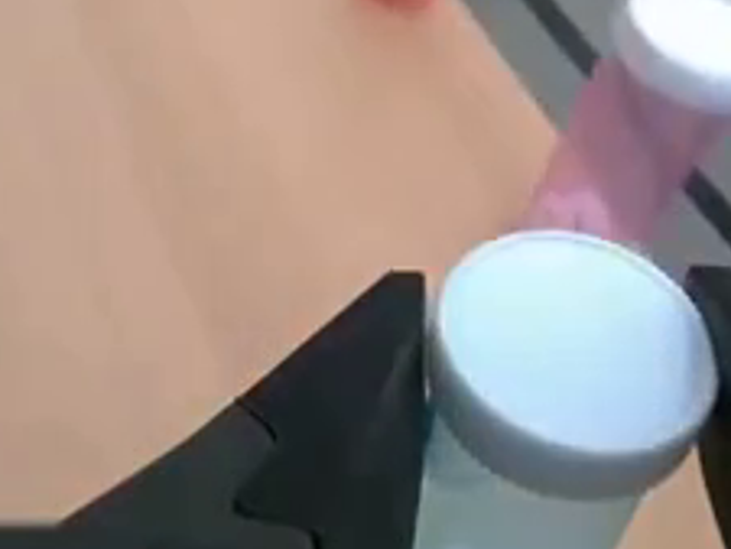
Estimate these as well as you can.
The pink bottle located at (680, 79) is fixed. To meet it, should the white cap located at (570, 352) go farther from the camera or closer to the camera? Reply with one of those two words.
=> Farther.
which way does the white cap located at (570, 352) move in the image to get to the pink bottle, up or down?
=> Up.
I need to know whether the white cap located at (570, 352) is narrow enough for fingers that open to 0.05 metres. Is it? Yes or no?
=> Yes.
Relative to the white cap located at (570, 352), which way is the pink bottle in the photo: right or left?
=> Right.
